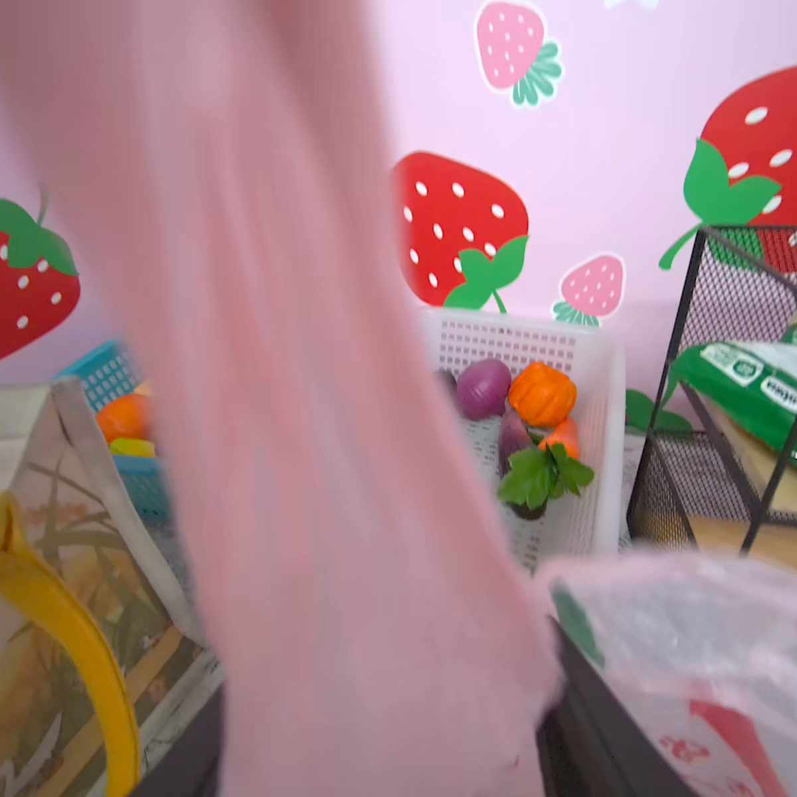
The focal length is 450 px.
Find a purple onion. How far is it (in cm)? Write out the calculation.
Location: (483, 383)
Endpoints: (477, 362), (491, 416)
Span in the image = √((491 − 477)² + (416 − 362)²) = 56 px
Real span ≈ 6.0 cm
Depth = focal length × real span / span in the image = 450 × 6.0 / 56 = 48.2 cm
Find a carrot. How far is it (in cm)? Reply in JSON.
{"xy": [563, 436], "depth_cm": 42.1}
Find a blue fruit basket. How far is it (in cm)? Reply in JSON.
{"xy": [107, 372], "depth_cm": 52.4}
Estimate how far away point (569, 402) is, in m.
0.48
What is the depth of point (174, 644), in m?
0.33
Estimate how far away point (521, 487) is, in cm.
37.5
